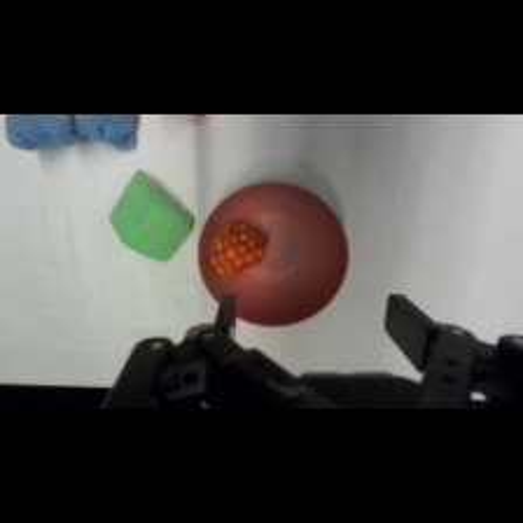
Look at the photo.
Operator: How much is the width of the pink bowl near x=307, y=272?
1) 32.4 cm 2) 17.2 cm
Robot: 2
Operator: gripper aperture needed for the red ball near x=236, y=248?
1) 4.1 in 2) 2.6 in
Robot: 2
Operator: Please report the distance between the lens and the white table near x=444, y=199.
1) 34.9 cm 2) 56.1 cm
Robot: 1
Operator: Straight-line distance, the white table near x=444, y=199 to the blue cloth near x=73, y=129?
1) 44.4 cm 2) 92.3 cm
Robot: 1
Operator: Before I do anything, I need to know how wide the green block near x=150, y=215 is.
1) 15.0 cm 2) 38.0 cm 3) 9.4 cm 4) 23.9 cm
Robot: 3
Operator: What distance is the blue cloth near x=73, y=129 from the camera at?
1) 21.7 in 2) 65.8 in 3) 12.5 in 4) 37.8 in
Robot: 3
